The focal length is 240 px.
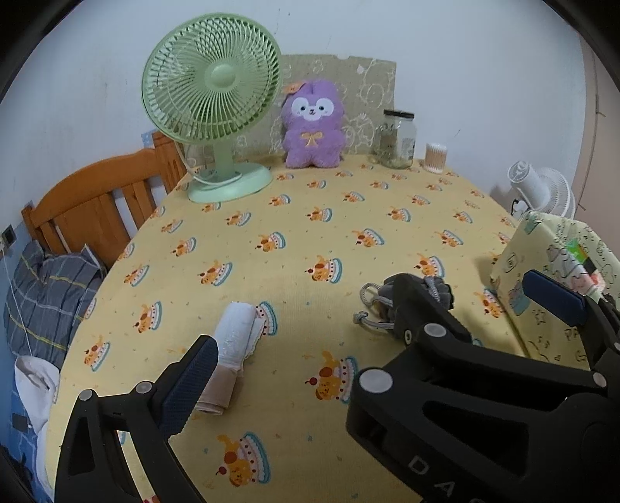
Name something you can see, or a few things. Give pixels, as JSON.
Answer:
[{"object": "pouch", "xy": [387, 305]}]

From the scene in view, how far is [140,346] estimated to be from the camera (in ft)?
0.56

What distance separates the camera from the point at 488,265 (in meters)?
0.24

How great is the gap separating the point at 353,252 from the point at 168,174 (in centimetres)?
54.7

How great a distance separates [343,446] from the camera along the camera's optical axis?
11.9cm

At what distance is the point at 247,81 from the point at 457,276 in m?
0.37

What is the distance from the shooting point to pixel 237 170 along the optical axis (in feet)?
1.42

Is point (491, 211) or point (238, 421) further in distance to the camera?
point (491, 211)

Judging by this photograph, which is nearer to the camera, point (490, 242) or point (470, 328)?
point (470, 328)

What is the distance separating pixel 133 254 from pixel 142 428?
0.32 m

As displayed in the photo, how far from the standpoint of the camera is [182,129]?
0.825ft

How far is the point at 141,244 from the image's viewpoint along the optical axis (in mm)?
291

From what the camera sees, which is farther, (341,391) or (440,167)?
(440,167)

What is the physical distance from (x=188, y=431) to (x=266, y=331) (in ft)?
0.34

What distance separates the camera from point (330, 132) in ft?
1.45

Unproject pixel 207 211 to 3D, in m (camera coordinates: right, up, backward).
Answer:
(-0.171, 0.097, -0.355)

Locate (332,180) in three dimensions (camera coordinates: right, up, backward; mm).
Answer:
(37, 167, -423)

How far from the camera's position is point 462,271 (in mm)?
234
